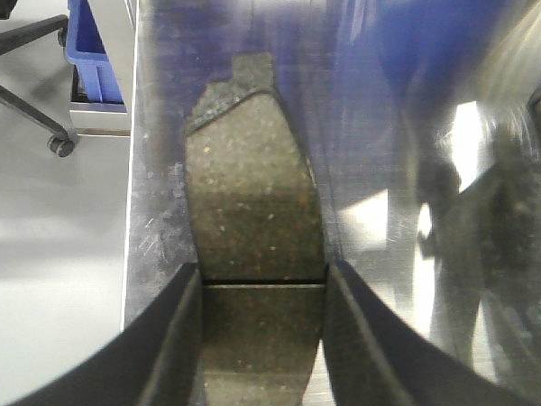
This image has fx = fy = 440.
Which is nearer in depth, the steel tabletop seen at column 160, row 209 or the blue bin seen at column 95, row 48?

The steel tabletop

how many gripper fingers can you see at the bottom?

there are two gripper fingers.

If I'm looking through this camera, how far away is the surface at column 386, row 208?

41.2 cm

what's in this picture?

a dark olive-brown, flat-looking object sits between two black gripper fingers over a shiny metal surface, with a pale floor and something blue off to the left.

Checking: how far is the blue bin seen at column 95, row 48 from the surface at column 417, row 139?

62.2 cm

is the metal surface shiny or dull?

shiny and reflective

